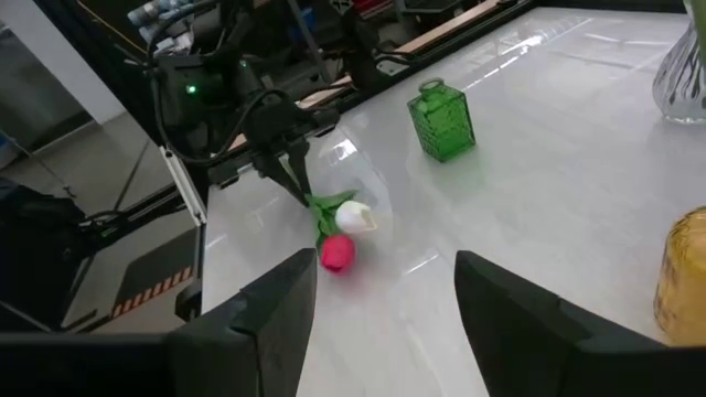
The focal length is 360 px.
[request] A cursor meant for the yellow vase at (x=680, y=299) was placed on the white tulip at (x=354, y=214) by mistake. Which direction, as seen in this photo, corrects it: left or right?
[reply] right
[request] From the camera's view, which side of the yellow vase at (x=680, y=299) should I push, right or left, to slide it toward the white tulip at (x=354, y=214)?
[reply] right
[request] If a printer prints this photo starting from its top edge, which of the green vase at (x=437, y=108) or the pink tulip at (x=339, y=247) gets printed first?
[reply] the green vase
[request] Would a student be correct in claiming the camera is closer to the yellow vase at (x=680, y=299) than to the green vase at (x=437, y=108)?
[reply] yes
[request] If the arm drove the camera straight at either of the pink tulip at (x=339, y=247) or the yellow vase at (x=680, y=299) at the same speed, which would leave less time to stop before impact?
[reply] the yellow vase
